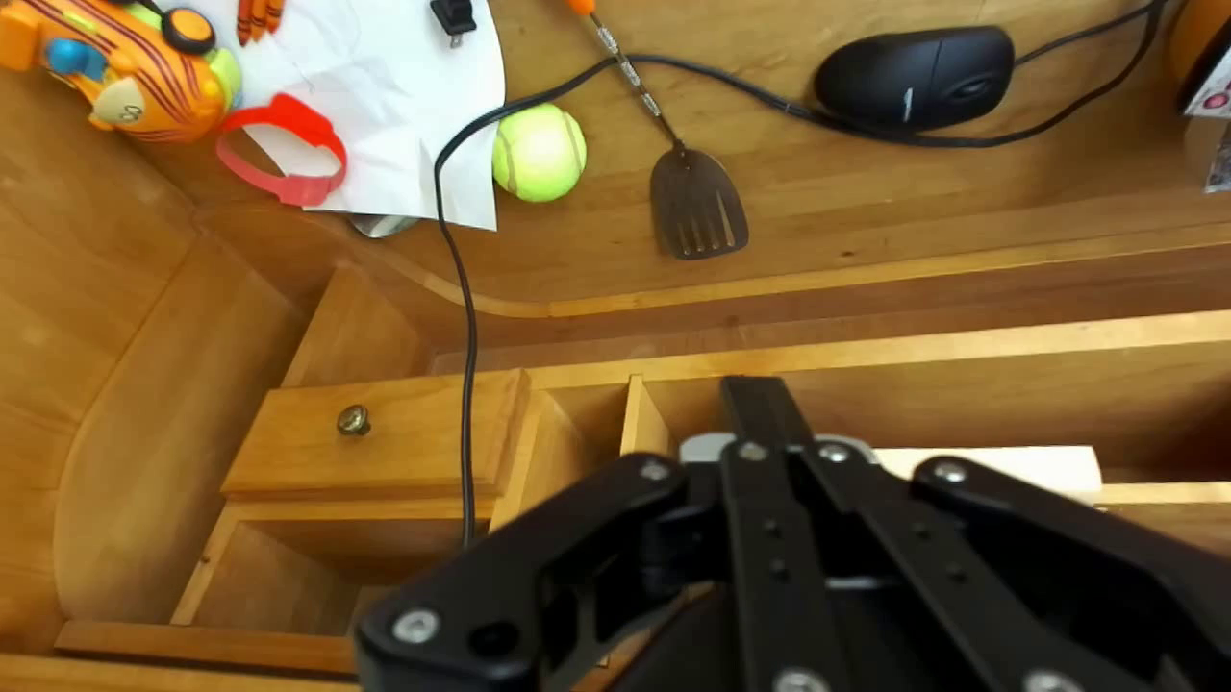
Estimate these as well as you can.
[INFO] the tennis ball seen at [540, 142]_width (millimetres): 59
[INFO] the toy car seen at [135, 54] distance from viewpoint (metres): 0.423
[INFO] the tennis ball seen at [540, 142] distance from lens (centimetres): 44.0
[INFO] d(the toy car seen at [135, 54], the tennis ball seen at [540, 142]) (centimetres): 24.6
